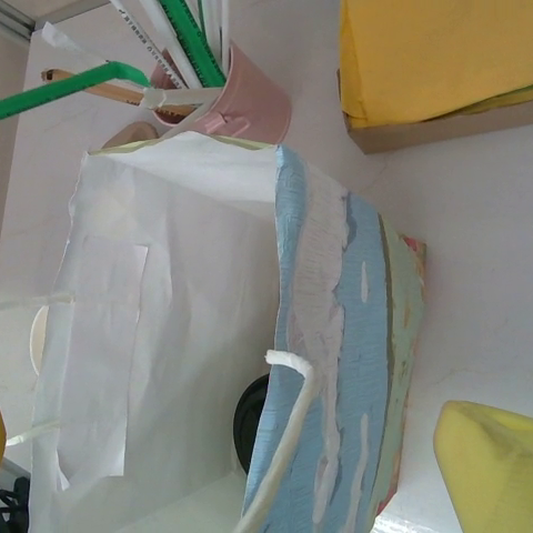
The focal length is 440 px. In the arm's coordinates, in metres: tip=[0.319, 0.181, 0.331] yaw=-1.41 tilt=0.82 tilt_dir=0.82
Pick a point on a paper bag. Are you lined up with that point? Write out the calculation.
Paper bag: pixel (182, 333)
Where the gripper would land if lowered vertically: (397, 367)
Gap right in the picture ≈ -0.129 m
Gap up in the picture ≈ 0.018 m
Picture right, in the arm's axes = (cos(yaw), sin(yaw)) = (cos(-1.41), sin(-1.41)) = (0.160, -0.987)
Picture up, in the arm's axes = (-sin(yaw), cos(yaw)) = (0.987, 0.160)
Move = gap right · picture right + gap up · picture up = -0.129 · (0.160, -0.987) + 0.018 · (0.987, 0.160) = (-0.003, 0.130) m
New position = tip + move = (0.319, 0.181) + (-0.003, 0.130) = (0.316, 0.311) m
Distance to move = √((-0.003)² + 0.130²) = 0.130 m
Lined up (within 0.02 m)? 0.130 ≥ 0.02, so no
